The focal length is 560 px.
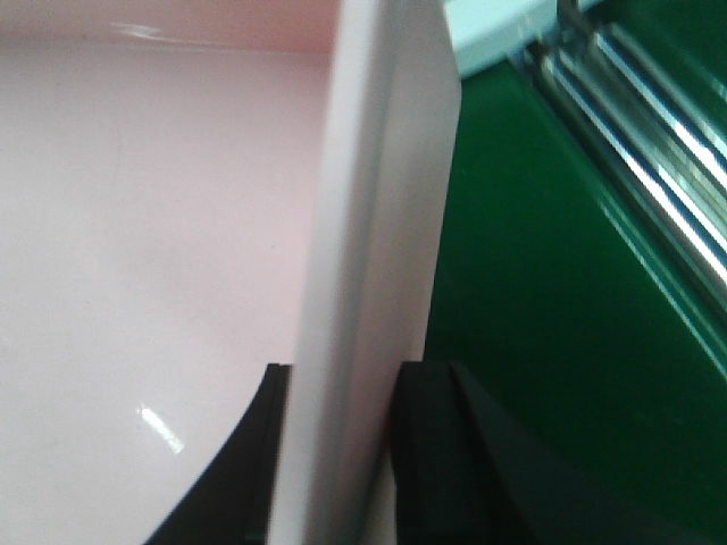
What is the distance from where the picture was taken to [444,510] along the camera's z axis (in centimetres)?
7.3

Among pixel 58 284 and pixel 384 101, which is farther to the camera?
pixel 58 284

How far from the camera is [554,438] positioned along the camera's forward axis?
1.061 feet

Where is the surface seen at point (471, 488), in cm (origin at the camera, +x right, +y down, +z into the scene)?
(1.5, 3.2, 7.7)

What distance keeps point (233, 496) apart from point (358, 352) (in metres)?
0.024

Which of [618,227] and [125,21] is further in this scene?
[618,227]

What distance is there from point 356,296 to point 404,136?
0.036 m

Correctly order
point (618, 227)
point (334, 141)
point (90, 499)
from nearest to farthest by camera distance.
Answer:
point (334, 141) → point (90, 499) → point (618, 227)

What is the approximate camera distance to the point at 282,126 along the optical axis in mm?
207

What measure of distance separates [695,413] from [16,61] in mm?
363

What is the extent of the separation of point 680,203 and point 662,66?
0.110 metres

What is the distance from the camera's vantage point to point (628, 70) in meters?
0.402

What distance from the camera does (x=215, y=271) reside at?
0.201 m

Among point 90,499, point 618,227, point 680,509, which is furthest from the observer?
point 618,227

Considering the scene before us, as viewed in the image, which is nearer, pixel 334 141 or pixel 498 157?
pixel 334 141

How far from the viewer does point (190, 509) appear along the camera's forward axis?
6.8 centimetres

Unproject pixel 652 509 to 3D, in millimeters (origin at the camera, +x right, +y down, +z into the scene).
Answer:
(152, 134, 298)

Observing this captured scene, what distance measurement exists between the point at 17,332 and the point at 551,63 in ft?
1.231

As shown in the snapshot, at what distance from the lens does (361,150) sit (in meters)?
0.076

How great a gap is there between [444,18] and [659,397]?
0.899 ft

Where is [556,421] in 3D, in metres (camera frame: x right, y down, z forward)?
(0.111, 0.096, 0.325)

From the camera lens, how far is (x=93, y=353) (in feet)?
0.663

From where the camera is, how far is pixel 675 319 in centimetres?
32.9
